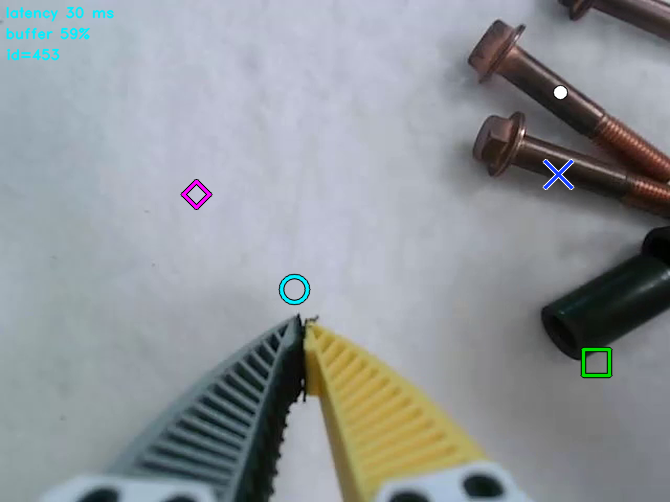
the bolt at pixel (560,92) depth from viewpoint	15.4 cm
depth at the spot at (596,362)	14.7 cm
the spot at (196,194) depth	15.9 cm
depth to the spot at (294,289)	15.3 cm
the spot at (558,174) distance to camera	15.3 cm
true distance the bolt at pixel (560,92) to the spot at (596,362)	8.7 cm
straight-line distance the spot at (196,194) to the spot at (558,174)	11.9 cm
